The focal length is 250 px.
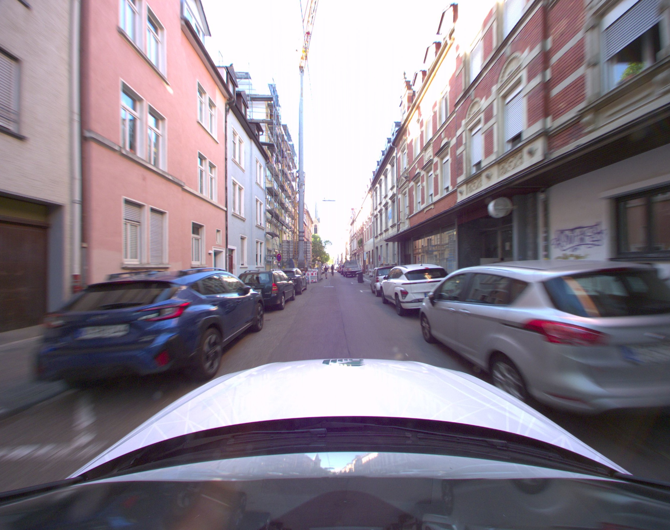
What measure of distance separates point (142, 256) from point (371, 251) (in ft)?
101

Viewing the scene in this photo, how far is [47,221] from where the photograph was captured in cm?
576

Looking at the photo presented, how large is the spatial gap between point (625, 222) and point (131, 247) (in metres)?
12.9

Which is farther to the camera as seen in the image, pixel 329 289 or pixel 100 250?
pixel 329 289

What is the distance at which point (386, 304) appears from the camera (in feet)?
33.8

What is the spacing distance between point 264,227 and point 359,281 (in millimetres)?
10098

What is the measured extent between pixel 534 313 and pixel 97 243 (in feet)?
29.9

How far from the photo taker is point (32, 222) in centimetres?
546

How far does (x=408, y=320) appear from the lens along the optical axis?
7.31 metres

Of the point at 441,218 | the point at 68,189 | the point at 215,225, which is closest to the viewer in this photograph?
the point at 68,189

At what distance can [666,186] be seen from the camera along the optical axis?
4411mm

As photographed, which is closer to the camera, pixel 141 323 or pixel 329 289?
pixel 141 323

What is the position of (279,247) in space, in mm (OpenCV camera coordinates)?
(-7069, -1886, 29502)

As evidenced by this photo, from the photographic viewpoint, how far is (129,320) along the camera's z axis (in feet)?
9.58

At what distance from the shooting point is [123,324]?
2921mm

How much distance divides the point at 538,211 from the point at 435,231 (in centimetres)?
739

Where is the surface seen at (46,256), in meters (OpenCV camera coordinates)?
(-6.74, -0.17, 5.76)

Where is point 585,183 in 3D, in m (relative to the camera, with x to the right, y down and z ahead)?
(5.62, -1.80, 5.73)

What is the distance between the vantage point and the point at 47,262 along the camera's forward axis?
5778 mm

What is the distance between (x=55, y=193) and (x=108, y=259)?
1.86 metres

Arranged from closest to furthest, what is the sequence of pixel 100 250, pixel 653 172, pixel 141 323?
pixel 141 323 < pixel 653 172 < pixel 100 250

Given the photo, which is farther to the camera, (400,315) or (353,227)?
(353,227)

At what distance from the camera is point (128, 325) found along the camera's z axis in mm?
2897
